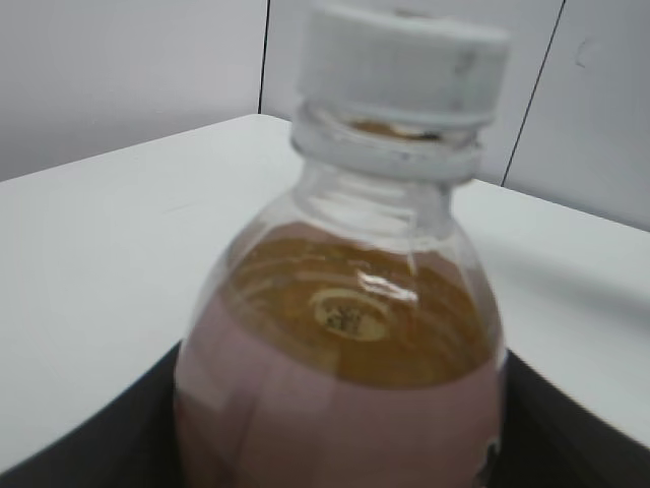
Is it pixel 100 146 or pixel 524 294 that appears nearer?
pixel 524 294

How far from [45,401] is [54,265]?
5.08 inches

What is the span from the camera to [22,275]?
0.348 meters

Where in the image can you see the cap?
(401, 66)

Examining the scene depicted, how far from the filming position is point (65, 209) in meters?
0.434

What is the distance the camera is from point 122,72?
1.981 feet

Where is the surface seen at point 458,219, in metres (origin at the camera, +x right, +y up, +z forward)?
(0.142, 0.009, 0.530)

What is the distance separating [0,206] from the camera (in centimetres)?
42.4

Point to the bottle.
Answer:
[340,347]

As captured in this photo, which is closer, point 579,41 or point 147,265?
point 147,265

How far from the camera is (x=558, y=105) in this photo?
2.026 feet

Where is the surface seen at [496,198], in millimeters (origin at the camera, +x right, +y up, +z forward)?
(205, 34, 600)

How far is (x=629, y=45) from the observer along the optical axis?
564 millimetres

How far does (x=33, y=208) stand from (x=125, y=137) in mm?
233

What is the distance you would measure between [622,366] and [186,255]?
328 mm

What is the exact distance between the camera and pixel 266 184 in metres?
0.542

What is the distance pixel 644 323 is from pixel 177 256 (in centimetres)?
37.4

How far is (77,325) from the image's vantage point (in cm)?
31.1

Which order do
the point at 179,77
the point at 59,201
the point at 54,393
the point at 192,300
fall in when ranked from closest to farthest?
1. the point at 54,393
2. the point at 192,300
3. the point at 59,201
4. the point at 179,77
